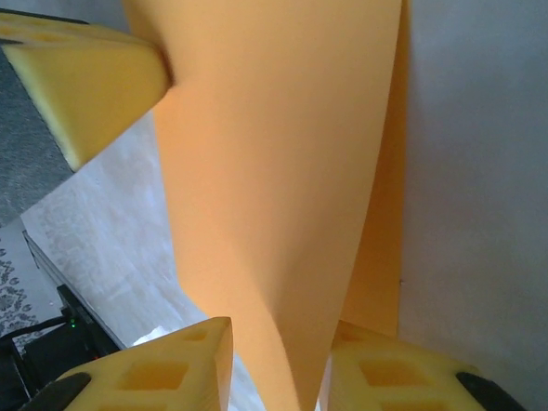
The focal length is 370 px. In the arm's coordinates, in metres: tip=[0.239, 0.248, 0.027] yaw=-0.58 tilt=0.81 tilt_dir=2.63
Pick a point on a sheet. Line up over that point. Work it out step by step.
Sheet: at (272, 155)
Going straight down, the gripper lands at: (310, 308)
Gap right in the image ≈ -0.018 m
Gap up in the image ≈ 0.040 m
Image right, in the arm's axes = (cos(yaw), sin(yaw)) = (cos(-0.58), sin(-0.58)) = (0.836, -0.548)
Image up, in the arm's axes = (-sin(yaw), cos(yaw)) = (0.548, 0.836)
Move = gap right × image right + gap up × image up = -0.018 × (0.836, -0.548) + 0.040 × (0.548, 0.836) = (0.007, 0.043) m
Target = tip + move = (0.239, 0.248) + (0.007, 0.043) = (0.246, 0.291) m
Length of the move = √(0.007² + 0.043²) = 0.044 m
Already lined up (within 0.02 m)? 0.044 ≥ 0.02, so no
